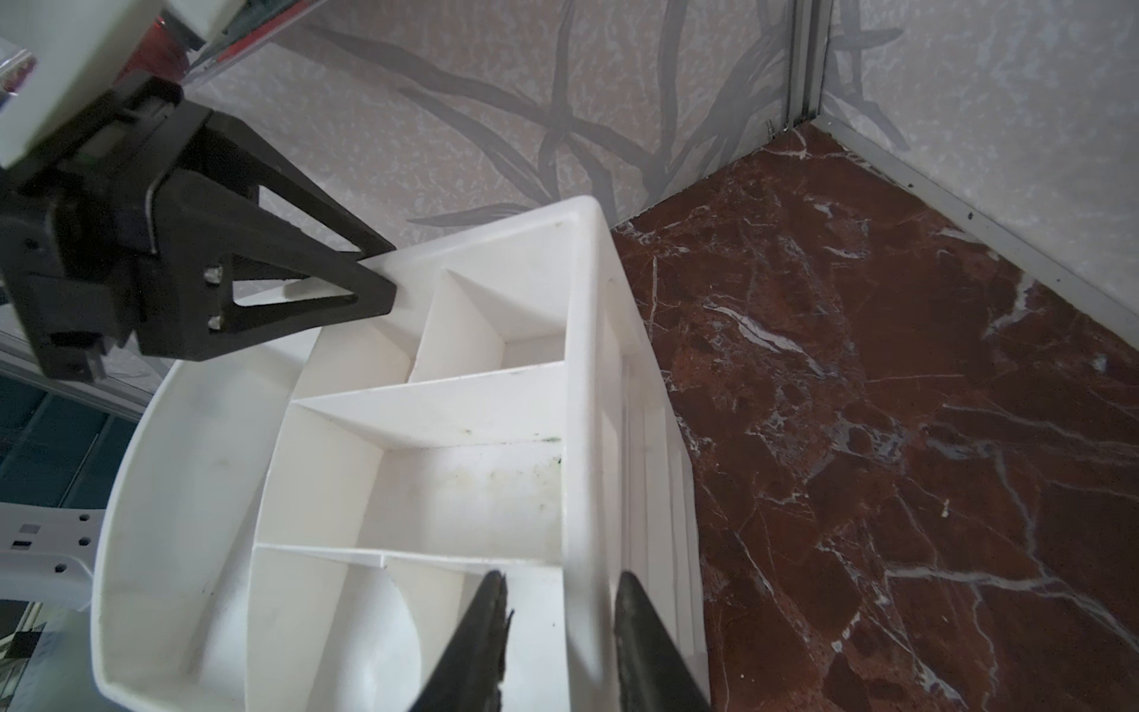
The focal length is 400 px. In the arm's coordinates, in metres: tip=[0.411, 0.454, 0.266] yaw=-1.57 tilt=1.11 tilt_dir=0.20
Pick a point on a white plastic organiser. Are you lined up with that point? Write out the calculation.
White plastic organiser: pixel (468, 423)
Where the gripper would land, going straight down: (688, 636)
Gap right in the picture: about -0.050 m
Gap up in the picture: about 0.060 m
Picture right, in the arm's axes = (cos(yaw), sin(yaw)) = (cos(-1.57), sin(-1.57)) = (0.001, -1.000)
Picture up, in the arm's axes = (-sin(yaw), cos(yaw)) = (1.000, 0.001)
Move = gap right * picture right + gap up * picture up = -0.050 * (0.001, -1.000) + 0.060 * (1.000, 0.001) = (0.060, 0.050) m
Goal = tip + move = (0.411, 0.454) + (0.060, 0.050) = (0.471, 0.504) m
Length of the move = sqrt(0.060^2 + 0.050^2) = 0.078 m
Lined up (within 0.02 m)? 0.078 >= 0.02, so no
